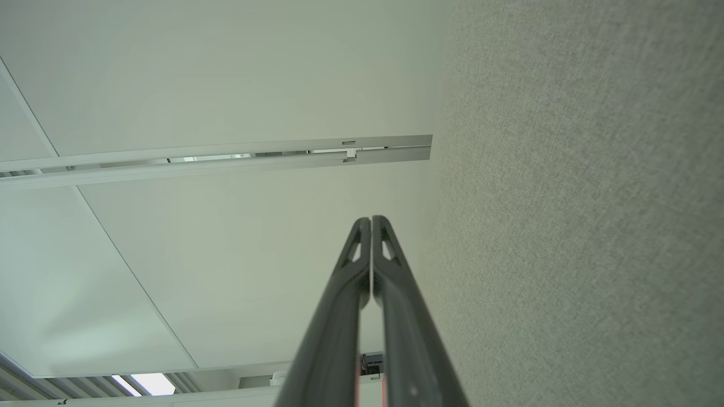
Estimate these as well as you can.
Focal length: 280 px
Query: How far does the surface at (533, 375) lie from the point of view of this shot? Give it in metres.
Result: About 0.196 metres
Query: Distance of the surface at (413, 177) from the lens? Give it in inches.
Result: About 32.5 inches
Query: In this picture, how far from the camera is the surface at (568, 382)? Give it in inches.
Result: About 6.5 inches
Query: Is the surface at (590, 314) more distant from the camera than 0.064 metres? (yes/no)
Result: Yes
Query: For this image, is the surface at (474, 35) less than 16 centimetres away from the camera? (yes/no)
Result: No
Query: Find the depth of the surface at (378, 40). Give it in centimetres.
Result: About 62.3 centimetres
